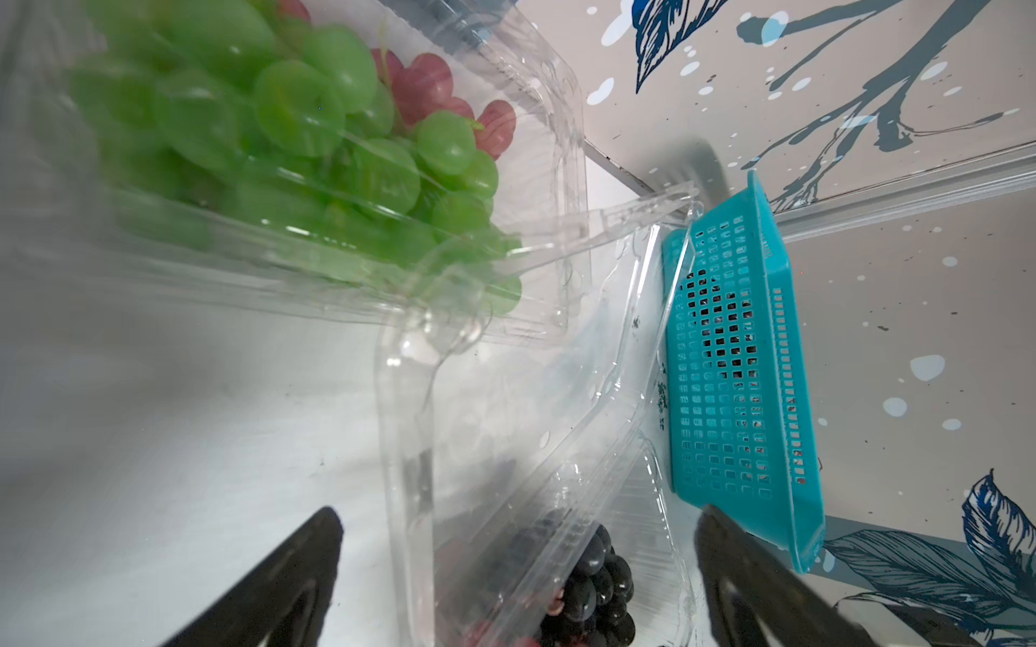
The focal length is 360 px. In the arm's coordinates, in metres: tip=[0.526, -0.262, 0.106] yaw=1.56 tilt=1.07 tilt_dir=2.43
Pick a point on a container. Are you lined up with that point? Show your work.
Container: at (512, 452)
Where the gripper would land if it went straight down: (361, 487)
Offset right in the picture ≈ 0.091 m
Offset up in the picture ≈ 0.008 m
Picture right, in the arm's axes = (cos(yaw), sin(yaw)) = (cos(1.56), sin(1.56)) = (0.011, 1.000)
Picture up, in the arm's axes = (-sin(yaw), cos(yaw)) = (-1.000, 0.011)
Move = offset right * picture right + offset up * picture up = 0.091 * (0.011, 1.000) + 0.008 * (-1.000, 0.011) = (-0.007, 0.091) m
New position = tip + move = (0.526, -0.262) + (-0.007, 0.091) = (0.519, -0.171) m
Distance to move = sqrt((-0.007)^2 + 0.091^2) = 0.091 m
Lined up (within 0.02 m)? 0.091 >= 0.02, so no
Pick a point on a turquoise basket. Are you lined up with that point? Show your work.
Turquoise basket: at (742, 454)
Where the gripper would land if it went straight down: (361, 487)
Offset right in the picture ≈ 0.313 m
Offset up in the picture ≈ -0.004 m
Picture right, in the arm's axes = (cos(yaw), sin(yaw)) = (cos(1.56), sin(1.56)) = (0.011, 1.000)
Picture up, in the arm's axes = (-sin(yaw), cos(yaw)) = (-1.000, 0.011)
Move = offset right * picture right + offset up * picture up = 0.313 * (0.011, 1.000) + (-0.004) * (-1.000, 0.011) = (0.007, 0.313) m
New position = tip + move = (0.526, -0.262) + (0.007, 0.313) = (0.533, 0.051) m
Distance to move = sqrt(0.007^2 + 0.313^2) = 0.313 m
Lined up (within 0.02 m)? 0.313 >= 0.02, so no
